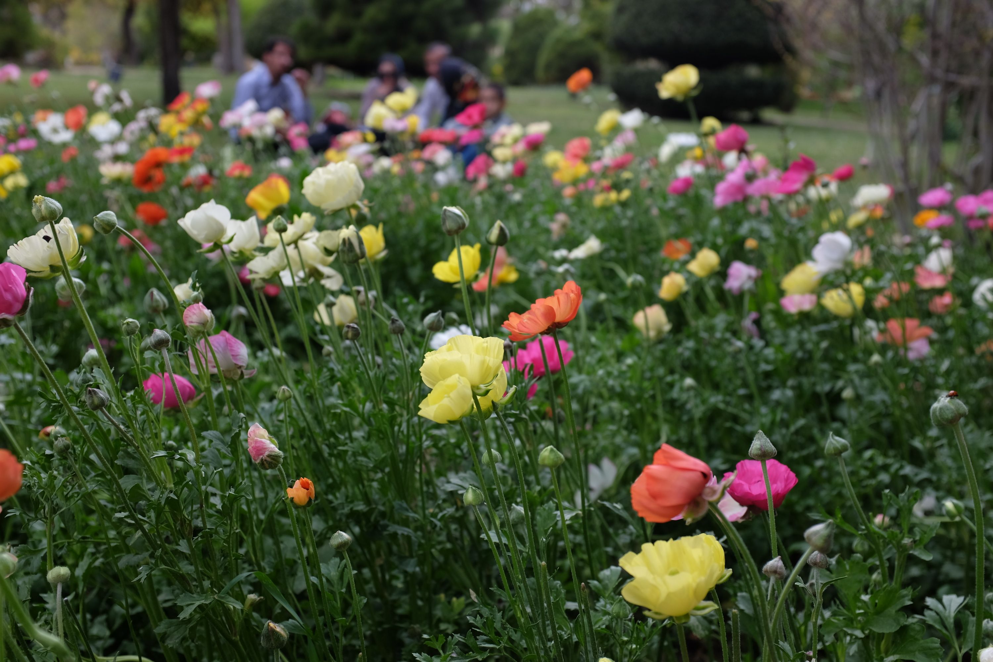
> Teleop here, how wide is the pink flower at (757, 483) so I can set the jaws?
0.058 meters.
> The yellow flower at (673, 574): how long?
0.083 meters.
